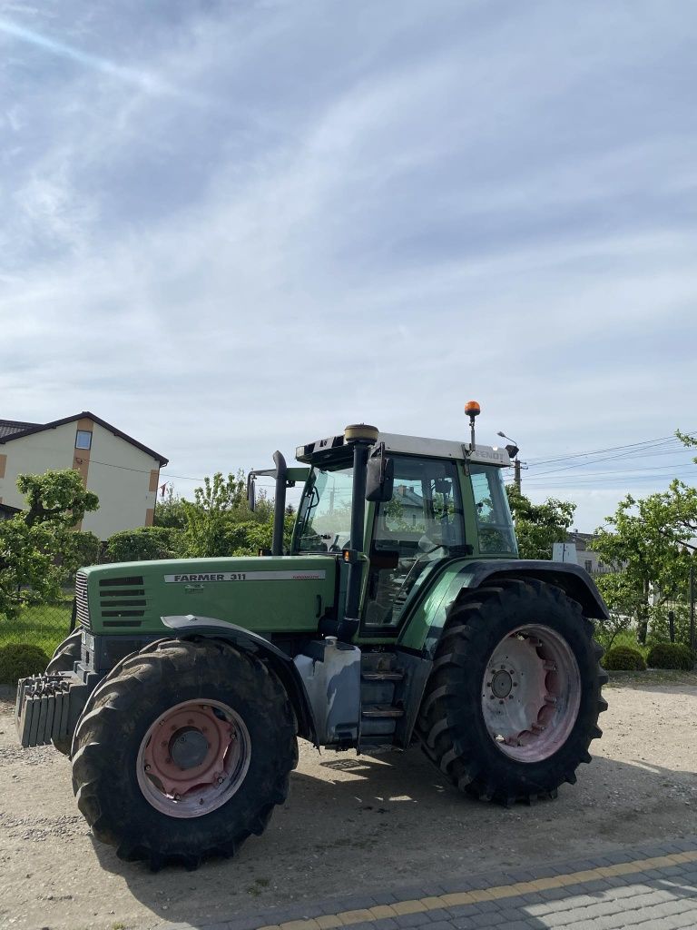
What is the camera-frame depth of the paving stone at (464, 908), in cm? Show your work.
Edges: (447, 914), (490, 900)
Real size parallel to the image plane ≈ 22.8 cm
Size in pixels = √((490 - 447)² + (914 - 900)²) = 45 px
Focal length ≈ 780 px
Depth = focal length · real size / size in pixels = 780 · 22.8 / 45 = 395.2 cm
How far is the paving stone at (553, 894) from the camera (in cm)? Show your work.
Edges: (542, 896), (570, 888)
Real size parallel to the image plane ≈ 15.5 cm
Size in pixels = √((570 - 542)² + (896 - 888)²) = 29 px
Depth = focal length · real size / size in pixels = 780 · 15.5 / 29 = 416.9 cm
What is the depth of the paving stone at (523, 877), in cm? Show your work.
Edges: (506, 878), (535, 874)
Real size parallel to the image plane ≈ 16.7 cm
Size in pixels = √((535 - 506)² + (878 - 874)²) = 29 px
Depth = focal length · real size / size in pixels = 780 · 16.7 / 29 = 449.2 cm
